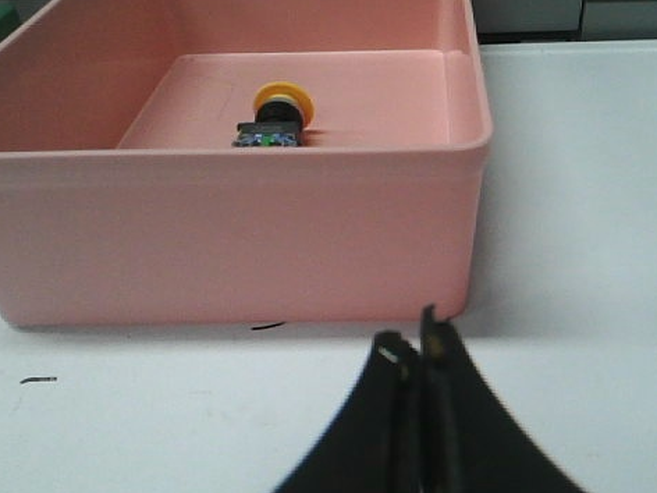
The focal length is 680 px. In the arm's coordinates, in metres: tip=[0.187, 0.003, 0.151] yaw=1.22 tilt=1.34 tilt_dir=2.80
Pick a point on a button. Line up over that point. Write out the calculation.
Button: pixel (280, 117)
Spot straight below the gripper: below the picture
Gap right in the picture ≈ -0.085 m
Gap up in the picture ≈ 0.296 m
Picture right, in the arm's axes = (cos(yaw), sin(yaw)) = (cos(1.22), sin(1.22)) = (0.344, 0.939)
Picture up, in the arm's axes = (-sin(yaw), cos(yaw)) = (-0.939, 0.344)
Move = gap right × picture right + gap up × picture up = -0.085 × (0.344, 0.939) + 0.296 × (-0.939, 0.344) = (-0.307, 0.022) m
Target = tip + move = (0.187, 0.003) + (-0.307, 0.022) = (-0.120, 0.025) m
Distance to move = √((-0.307)² + 0.022²) = 0.308 m
Lined up before the move (within 0.02 m)? 0.308 ≥ 0.02, so no
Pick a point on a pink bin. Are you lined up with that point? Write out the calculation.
Pink bin: pixel (244, 212)
Spot straight below the gripper: below the picture
Gap right in the picture ≈ -0.072 m
Gap up in the picture ≈ 0.146 m
Picture right, in the arm's axes = (cos(yaw), sin(yaw)) = (cos(1.22), sin(1.22)) = (0.344, 0.939)
Picture up, in the arm's axes = (-sin(yaw), cos(yaw)) = (-0.939, 0.344)
Move = gap right × picture right + gap up × picture up = -0.072 × (0.344, 0.939) + 0.146 × (-0.939, 0.344) = (-0.162, -0.017) m
Target = tip + move = (0.187, 0.003) + (-0.162, -0.017) = (0.025, -0.014) m
Distance to move = √((-0.162)² + (-0.017)²) = 0.163 m
Lined up (within 0.02 m)? 0.163 ≥ 0.02, so no
